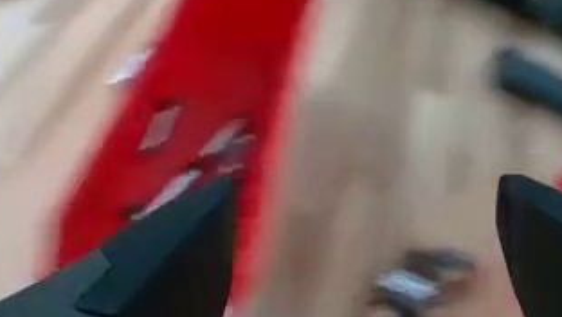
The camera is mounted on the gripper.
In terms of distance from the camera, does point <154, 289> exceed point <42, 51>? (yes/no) no
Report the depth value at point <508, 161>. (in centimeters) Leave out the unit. 55.3
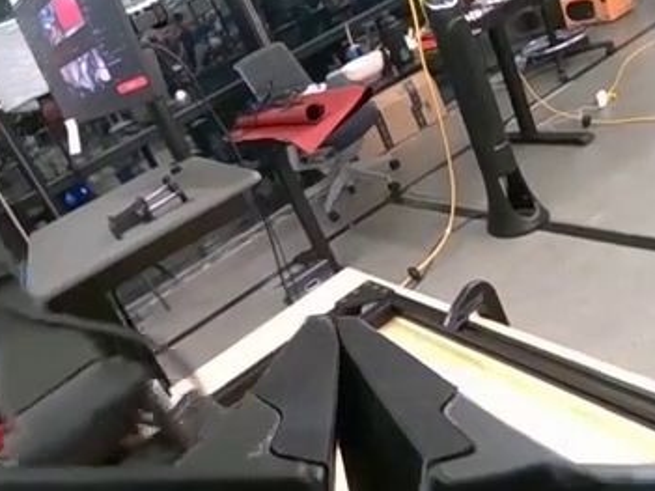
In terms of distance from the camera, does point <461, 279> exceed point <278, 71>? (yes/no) no
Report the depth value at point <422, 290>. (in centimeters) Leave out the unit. 245.3
